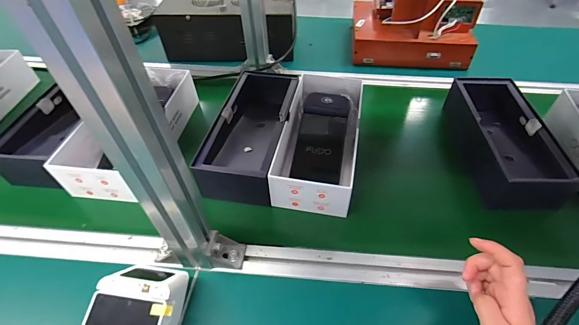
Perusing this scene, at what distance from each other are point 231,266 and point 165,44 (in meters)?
0.562

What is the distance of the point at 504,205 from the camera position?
45.1cm

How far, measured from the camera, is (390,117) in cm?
81.7

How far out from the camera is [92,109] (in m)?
0.238

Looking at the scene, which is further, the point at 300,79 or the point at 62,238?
the point at 300,79

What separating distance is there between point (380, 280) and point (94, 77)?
0.375m

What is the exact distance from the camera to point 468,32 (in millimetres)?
703

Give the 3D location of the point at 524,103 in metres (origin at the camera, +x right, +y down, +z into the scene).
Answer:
(0.412, -0.103, 0.532)

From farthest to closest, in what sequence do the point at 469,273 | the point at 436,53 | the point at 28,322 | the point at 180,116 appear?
the point at 436,53 > the point at 180,116 > the point at 28,322 > the point at 469,273

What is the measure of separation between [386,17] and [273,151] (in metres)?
0.501

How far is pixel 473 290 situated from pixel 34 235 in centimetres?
58.3

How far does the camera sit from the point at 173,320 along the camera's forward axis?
361 millimetres

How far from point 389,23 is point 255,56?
31.8 cm

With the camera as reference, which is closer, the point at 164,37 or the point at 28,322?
the point at 28,322

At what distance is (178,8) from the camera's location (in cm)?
71.4

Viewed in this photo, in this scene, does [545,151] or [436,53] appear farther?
[436,53]

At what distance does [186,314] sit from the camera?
0.389 meters

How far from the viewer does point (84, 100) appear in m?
0.232

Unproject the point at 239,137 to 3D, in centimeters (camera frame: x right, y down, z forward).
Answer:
(-8.5, -4.3, 55.8)

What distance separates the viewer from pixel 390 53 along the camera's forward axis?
724 mm

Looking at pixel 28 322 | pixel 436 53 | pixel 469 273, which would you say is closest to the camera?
pixel 469 273

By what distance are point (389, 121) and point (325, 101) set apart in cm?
31.2

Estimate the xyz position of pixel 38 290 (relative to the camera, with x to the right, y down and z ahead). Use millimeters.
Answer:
(-316, 163, 426)
